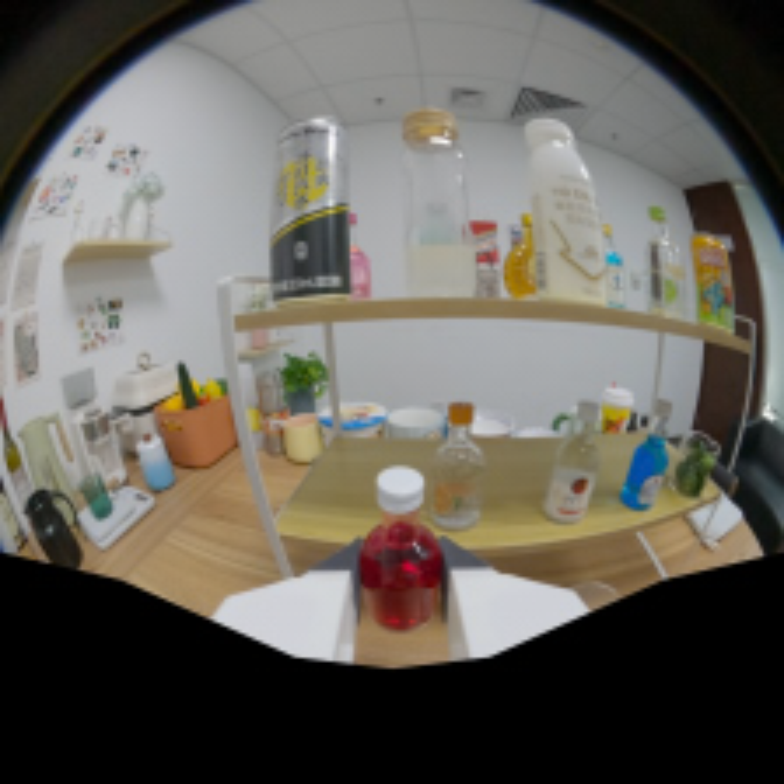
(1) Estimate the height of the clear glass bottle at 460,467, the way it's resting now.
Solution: 96mm
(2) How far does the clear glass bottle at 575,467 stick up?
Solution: 96mm
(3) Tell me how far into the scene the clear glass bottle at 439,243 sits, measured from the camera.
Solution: 163mm
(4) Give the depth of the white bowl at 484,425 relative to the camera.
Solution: 654mm
